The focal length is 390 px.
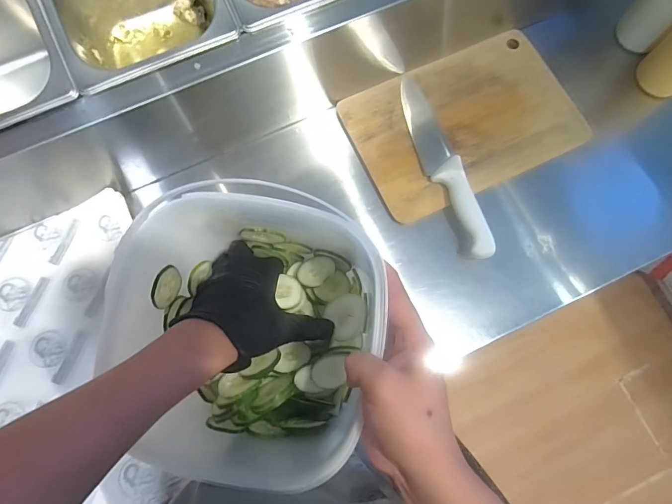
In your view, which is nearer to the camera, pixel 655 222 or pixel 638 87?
pixel 638 87

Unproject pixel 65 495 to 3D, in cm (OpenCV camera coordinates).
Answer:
(-16.6, 14.9, 24.1)

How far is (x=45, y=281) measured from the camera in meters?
0.491

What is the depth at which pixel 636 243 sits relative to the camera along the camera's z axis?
3.623 ft

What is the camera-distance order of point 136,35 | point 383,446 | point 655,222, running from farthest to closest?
point 655,222 > point 136,35 > point 383,446

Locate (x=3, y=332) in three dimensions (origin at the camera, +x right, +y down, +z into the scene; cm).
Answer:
(-40.0, 9.7, 47.4)

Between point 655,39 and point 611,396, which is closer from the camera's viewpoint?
point 655,39

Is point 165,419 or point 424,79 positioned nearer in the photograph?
point 165,419

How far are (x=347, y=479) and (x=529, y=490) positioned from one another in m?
1.209

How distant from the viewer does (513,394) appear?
1251 millimetres

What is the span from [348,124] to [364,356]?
14.26 inches

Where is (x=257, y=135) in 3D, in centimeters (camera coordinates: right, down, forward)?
(-10.9, -16.2, 54.6)

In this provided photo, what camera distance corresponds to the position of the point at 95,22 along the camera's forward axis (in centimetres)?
47.2

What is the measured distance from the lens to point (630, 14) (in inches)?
21.72

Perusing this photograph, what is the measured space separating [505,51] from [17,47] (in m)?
0.650

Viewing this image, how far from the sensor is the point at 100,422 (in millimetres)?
250

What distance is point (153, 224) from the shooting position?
1.100 ft

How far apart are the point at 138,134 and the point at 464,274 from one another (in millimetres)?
831

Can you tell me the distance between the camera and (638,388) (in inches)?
48.75

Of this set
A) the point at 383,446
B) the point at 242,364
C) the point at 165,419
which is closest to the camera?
the point at 383,446

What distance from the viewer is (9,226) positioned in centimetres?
50.5

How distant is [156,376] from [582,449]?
140.1 centimetres

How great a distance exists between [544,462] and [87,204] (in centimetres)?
138.5
